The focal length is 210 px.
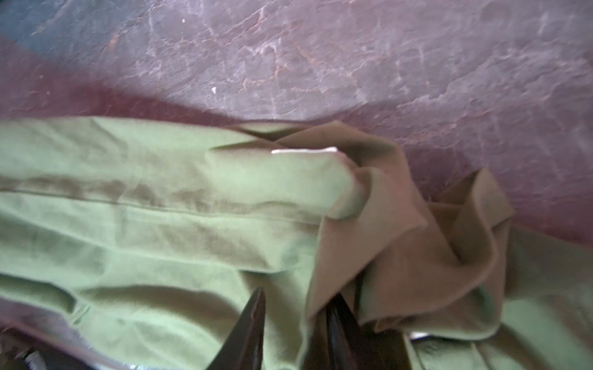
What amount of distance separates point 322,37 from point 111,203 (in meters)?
0.218

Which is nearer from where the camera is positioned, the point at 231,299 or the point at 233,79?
the point at 231,299

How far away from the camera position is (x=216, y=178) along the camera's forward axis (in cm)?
17.2

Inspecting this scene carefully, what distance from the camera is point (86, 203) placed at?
18.1 cm

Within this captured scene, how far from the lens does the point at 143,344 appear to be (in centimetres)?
17.8

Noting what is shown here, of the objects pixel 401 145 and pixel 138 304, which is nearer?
pixel 401 145

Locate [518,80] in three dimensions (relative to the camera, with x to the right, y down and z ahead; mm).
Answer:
(135, -56, 124)

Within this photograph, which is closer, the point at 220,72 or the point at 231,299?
the point at 231,299

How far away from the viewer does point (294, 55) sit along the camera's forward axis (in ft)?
0.559

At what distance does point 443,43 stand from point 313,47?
3.49 inches

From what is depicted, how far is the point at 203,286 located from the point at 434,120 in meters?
0.206

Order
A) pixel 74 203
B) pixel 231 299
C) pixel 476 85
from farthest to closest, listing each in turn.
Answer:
pixel 74 203 > pixel 231 299 > pixel 476 85

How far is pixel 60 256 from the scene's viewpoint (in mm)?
192

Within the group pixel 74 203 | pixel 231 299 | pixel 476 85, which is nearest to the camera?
pixel 476 85

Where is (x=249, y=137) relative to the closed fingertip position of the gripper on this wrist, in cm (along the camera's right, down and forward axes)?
(-3.4, -8.3, 7.4)

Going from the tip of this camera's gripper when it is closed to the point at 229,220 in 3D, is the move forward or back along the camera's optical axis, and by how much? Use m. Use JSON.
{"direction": "forward", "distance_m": 0.065}

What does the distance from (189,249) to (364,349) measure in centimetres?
14.3

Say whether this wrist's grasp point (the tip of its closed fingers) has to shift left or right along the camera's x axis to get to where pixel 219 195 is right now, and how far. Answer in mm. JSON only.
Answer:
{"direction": "left", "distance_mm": 59}

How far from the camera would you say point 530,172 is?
0.401 ft

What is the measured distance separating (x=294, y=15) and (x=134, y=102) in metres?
0.193

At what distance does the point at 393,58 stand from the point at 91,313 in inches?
13.01

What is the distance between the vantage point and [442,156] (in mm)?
137

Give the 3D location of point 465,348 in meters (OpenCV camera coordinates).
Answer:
(0.095, 0.087, 0.114)

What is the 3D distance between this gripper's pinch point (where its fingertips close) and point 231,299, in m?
0.089

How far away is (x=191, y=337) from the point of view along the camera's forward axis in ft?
0.539

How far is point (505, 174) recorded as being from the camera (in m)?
0.126

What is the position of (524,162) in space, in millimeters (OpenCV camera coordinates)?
(138, -10, 123)
